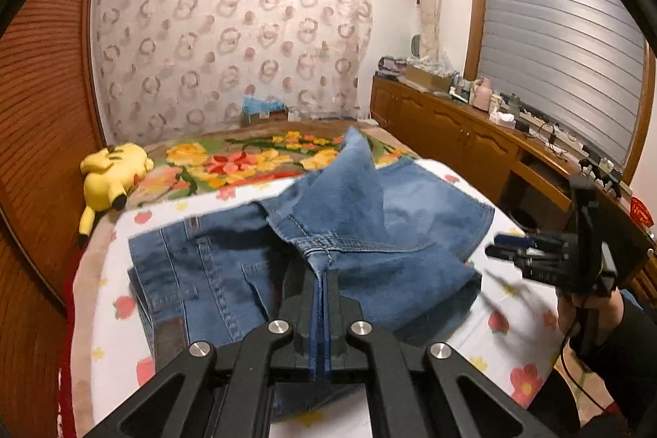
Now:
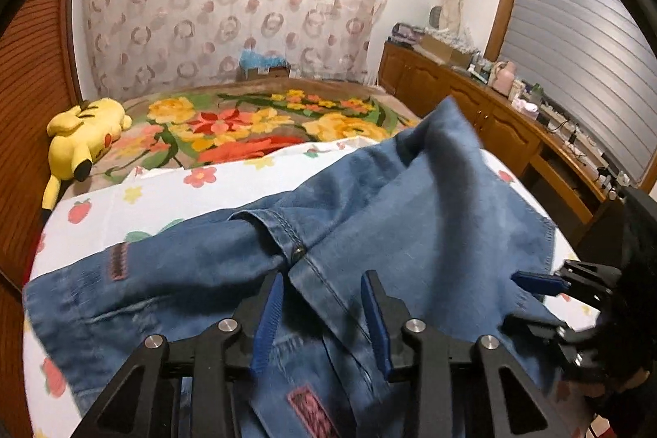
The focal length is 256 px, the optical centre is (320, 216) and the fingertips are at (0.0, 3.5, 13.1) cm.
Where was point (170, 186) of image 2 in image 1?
[207, 201]
